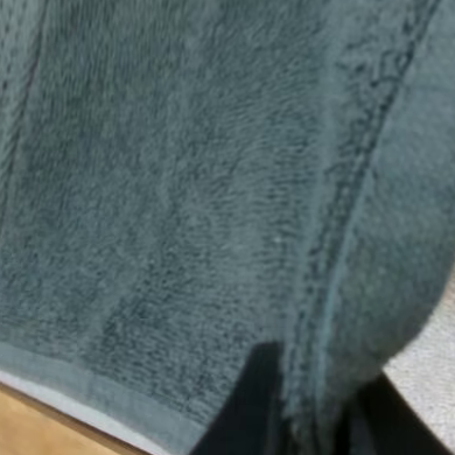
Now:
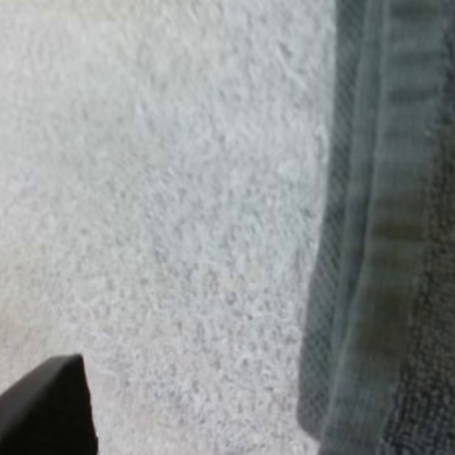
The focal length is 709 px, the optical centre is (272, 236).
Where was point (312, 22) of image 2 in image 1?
out of view
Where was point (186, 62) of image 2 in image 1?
out of view
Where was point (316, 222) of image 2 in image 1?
out of view
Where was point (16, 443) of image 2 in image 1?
on the gripper
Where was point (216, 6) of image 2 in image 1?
out of view
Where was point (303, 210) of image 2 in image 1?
out of view
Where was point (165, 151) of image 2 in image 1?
out of view
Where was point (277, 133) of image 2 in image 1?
out of view
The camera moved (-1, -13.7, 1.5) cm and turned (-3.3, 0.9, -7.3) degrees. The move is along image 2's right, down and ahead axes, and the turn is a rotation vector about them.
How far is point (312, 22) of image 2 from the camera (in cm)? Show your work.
In image 1: out of view, so can't triangulate
Depth by eye ≈ 19.0 cm
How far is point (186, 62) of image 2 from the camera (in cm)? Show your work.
In image 1: out of view, so can't triangulate
Depth by eye ≈ 22.2 cm
